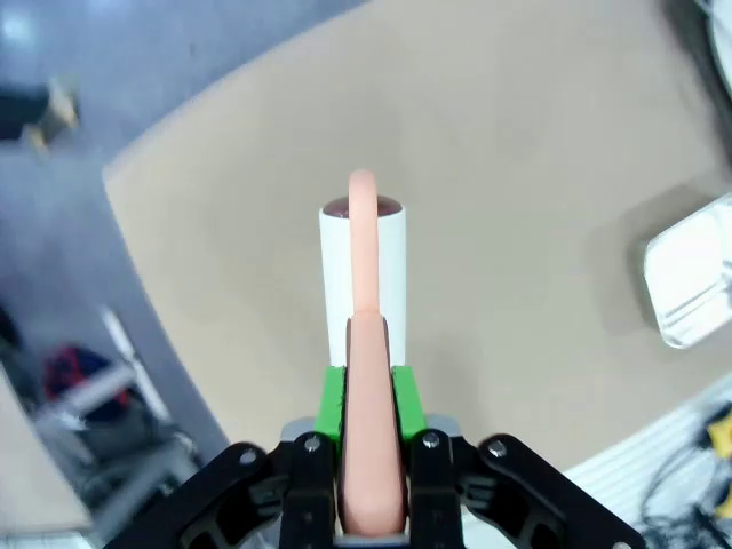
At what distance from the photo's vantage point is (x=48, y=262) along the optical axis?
1330 mm

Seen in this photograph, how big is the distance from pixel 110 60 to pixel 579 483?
1862mm

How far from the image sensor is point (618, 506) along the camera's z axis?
0.589 meters

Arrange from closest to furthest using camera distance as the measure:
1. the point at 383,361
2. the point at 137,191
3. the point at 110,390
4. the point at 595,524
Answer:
the point at 595,524 → the point at 383,361 → the point at 137,191 → the point at 110,390

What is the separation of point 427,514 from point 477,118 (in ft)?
1.288

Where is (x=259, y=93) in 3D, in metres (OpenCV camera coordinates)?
(-0.115, -0.203, 0.409)

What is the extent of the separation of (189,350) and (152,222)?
160mm

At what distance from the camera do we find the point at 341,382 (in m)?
0.135

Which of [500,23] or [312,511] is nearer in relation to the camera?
[312,511]

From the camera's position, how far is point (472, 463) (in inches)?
4.02

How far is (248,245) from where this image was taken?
438 mm

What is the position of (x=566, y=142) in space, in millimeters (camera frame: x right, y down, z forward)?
(211, -145, 384)

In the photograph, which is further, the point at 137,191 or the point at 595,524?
the point at 137,191

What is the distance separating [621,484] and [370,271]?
2.373ft

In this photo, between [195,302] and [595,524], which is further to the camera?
[195,302]

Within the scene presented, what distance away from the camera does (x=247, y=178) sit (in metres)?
0.426

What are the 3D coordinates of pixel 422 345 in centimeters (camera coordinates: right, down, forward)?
(6.1, 6.9, 43.6)

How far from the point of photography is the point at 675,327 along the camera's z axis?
378mm

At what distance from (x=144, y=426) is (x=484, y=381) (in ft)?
4.565

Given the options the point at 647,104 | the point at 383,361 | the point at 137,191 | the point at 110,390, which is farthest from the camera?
the point at 110,390

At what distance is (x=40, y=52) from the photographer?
1211 mm

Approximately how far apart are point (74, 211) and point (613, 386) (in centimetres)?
168.1

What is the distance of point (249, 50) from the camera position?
1.137 meters
